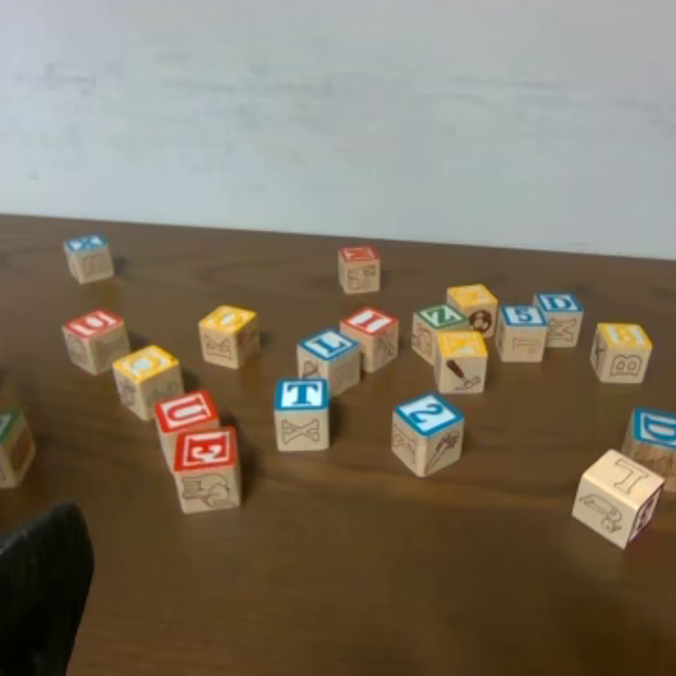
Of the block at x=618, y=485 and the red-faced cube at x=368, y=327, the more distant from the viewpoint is the red-faced cube.
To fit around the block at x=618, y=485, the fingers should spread 3.7 cm.
